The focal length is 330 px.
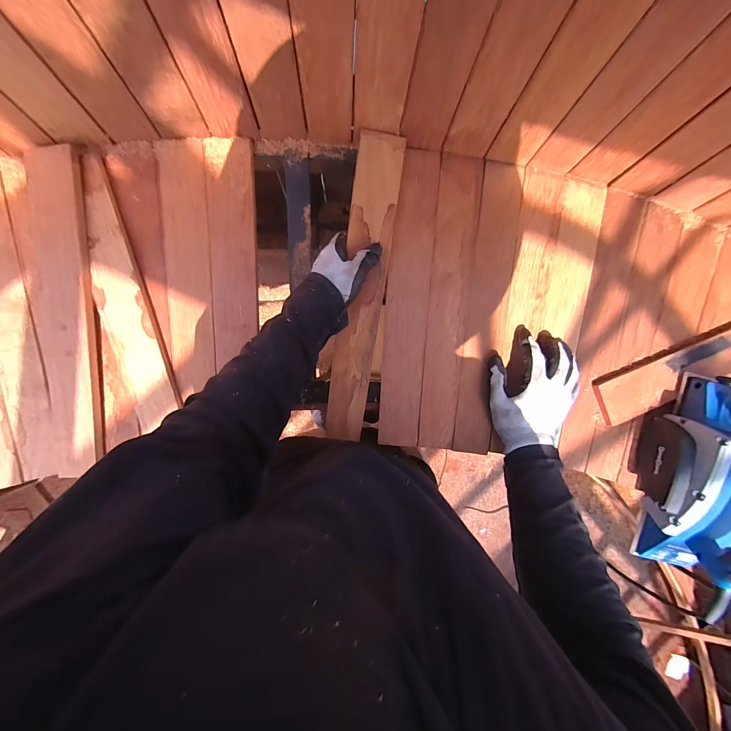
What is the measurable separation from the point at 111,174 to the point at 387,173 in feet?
1.24

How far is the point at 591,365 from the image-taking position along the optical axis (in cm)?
47.6

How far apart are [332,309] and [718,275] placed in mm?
589

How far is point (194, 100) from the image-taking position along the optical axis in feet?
1.33

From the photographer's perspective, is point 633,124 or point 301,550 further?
point 633,124

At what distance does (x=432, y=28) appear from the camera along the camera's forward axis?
0.33 meters

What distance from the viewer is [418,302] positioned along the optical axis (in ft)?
1.52

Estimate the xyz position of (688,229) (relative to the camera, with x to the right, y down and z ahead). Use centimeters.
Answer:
(48.8, -20.5, 49.2)

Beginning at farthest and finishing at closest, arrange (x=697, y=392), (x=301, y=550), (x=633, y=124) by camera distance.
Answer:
(x=697, y=392) > (x=633, y=124) > (x=301, y=550)

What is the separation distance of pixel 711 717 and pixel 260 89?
2.54 metres

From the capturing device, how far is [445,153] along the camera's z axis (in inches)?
18.57

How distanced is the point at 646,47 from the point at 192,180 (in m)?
0.53

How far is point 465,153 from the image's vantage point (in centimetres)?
47.0

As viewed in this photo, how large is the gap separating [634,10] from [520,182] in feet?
0.64

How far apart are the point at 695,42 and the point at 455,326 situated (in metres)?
0.35

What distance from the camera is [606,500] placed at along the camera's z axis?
4.382 ft

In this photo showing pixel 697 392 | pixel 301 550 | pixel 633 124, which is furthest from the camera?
pixel 697 392

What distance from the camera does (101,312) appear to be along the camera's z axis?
43.0 cm

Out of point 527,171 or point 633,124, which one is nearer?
point 633,124

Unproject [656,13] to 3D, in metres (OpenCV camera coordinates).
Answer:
(0.261, -0.316, 0.292)

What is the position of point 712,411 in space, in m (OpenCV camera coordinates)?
(0.455, 0.061, 0.427)

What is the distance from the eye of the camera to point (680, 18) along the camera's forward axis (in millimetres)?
292

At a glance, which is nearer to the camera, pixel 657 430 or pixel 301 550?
pixel 301 550
